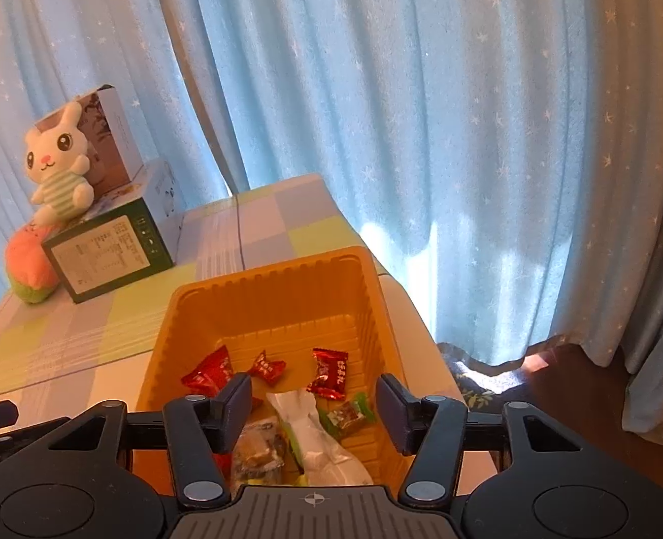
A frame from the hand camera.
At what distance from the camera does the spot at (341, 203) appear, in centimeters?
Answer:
86.5 cm
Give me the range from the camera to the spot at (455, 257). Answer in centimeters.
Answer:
95.1 cm
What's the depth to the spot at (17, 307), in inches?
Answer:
23.6 in
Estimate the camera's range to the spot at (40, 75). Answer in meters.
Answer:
0.665 m
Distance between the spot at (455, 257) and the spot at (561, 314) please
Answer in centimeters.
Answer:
45.2 cm
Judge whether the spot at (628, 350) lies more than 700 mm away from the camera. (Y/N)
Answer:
Y
